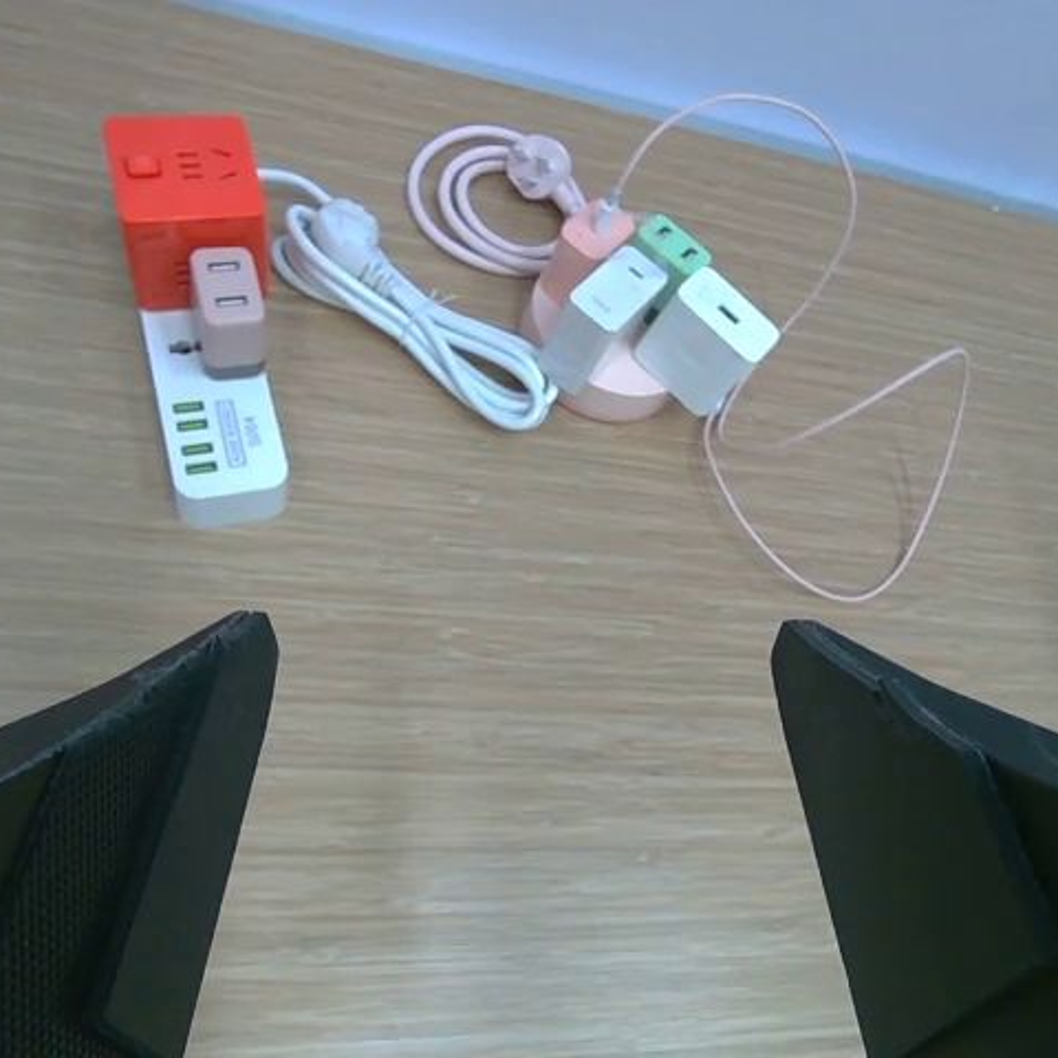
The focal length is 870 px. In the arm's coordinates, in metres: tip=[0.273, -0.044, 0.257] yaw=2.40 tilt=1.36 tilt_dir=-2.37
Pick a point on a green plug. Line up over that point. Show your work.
Green plug: at (664, 243)
Spot straight below the gripper: (363, 837)
Error right in the picture ≈ 0.121 m
Error up in the picture ≈ 0.288 m
Picture right, in the arm's axes = (cos(yaw), sin(yaw)) = (cos(2.40), sin(2.40)) = (-0.737, 0.675)
Picture up, in the arm's axes = (-sin(yaw), cos(yaw)) = (-0.675, -0.737)
Move = error right × picture right + error up × picture up = 0.121 × (-0.737, 0.675) + 0.288 × (-0.675, -0.737) = (-0.284, -0.131) m
New position = tip + move = (0.273, -0.044) + (-0.284, -0.131) = (-0.011, -0.175) m
Length of the move = √((-0.284)² + (-0.131)²) = 0.313 m
Lined up to begin with (within 0.02 m)? 0.313 ≥ 0.02, so no
